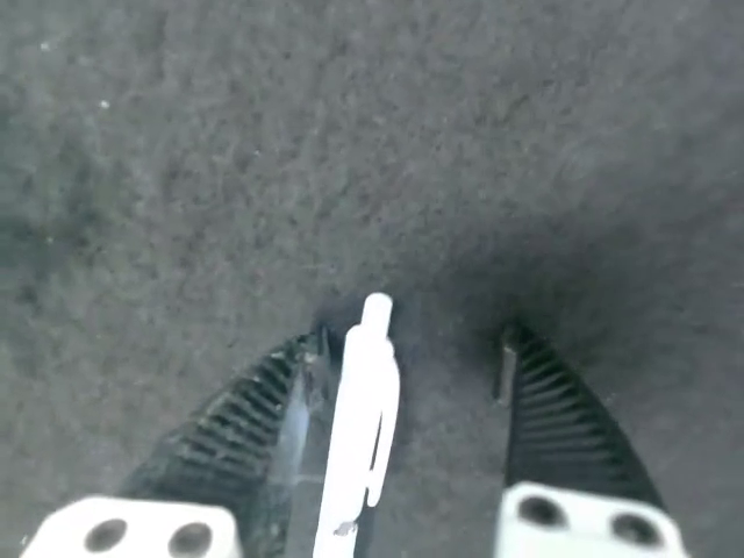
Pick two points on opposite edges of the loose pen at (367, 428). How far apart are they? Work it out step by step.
Physical size ≈ 1.5 cm
Opposite edges: (333, 423), (394, 432)
Apparent size = √((394 − 333)² + (432 − 423)²) = 62 px
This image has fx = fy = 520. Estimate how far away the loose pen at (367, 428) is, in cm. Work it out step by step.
Distance = focal length × physical size ÷ apparent size = 520 × 1.5 ÷ 62 = 12.6 cm
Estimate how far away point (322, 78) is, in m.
0.094
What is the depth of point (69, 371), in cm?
12.8
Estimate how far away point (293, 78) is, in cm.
9.4
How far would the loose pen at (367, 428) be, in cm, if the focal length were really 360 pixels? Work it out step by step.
Distance = focal length × physical size ÷ apparent size = 360 × 1.5 ÷ 62 = 8.7 cm
